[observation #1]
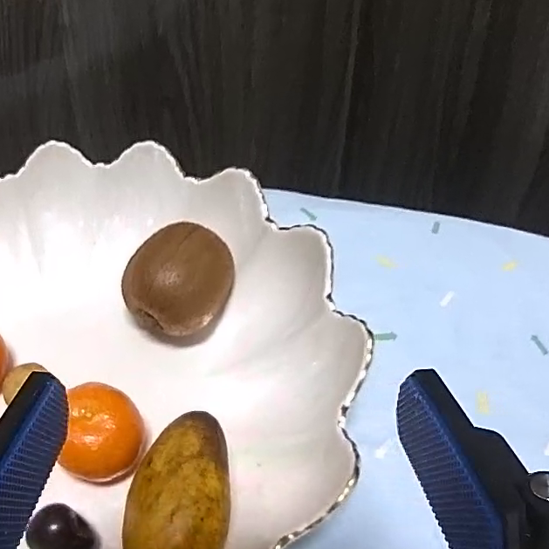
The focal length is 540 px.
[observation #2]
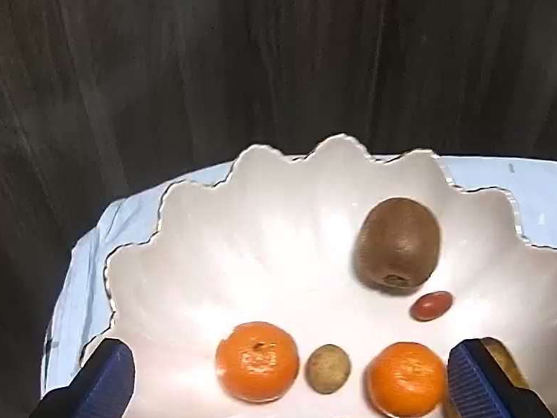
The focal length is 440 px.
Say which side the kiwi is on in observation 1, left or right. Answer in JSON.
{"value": "left"}

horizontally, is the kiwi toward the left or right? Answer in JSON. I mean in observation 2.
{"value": "right"}

